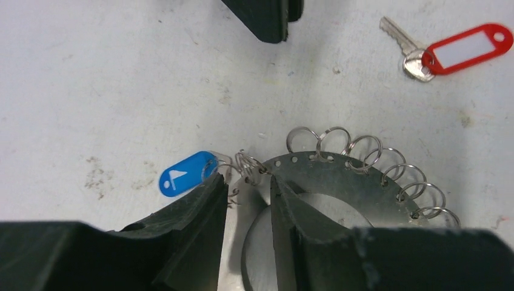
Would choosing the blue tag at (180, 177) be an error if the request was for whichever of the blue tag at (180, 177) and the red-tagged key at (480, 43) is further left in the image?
no
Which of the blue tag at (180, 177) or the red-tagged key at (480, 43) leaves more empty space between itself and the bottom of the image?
the red-tagged key
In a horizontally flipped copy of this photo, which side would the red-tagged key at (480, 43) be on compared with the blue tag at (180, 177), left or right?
left
